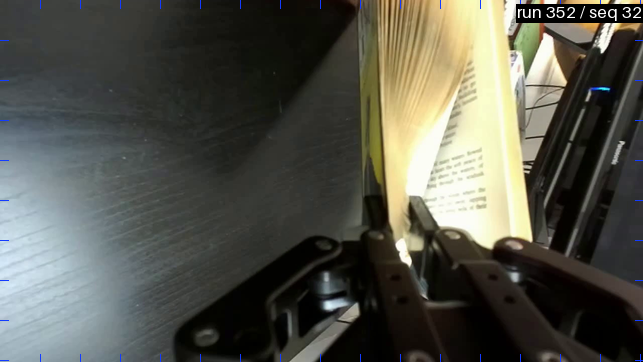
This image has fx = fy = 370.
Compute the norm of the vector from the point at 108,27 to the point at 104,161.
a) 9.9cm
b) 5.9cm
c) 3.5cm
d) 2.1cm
b
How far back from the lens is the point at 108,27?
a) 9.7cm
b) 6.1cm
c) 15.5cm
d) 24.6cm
c
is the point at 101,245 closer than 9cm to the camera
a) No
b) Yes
a
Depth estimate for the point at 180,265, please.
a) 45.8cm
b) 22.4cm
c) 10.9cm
b
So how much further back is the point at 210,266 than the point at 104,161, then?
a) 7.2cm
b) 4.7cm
a
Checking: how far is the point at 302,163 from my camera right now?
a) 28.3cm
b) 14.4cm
a
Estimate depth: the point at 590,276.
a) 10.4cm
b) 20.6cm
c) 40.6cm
a
